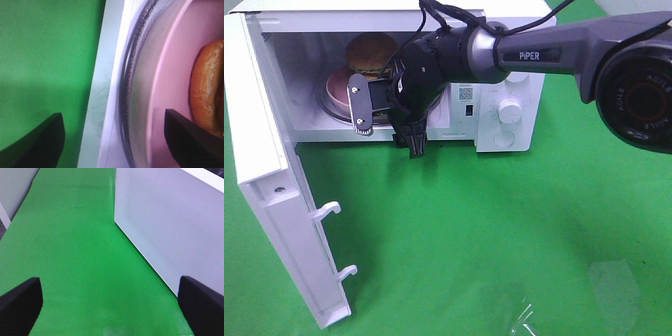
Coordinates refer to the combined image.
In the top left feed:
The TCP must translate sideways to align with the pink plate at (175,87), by 6.0 cm right.
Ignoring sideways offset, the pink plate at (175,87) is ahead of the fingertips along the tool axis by 4.8 cm.
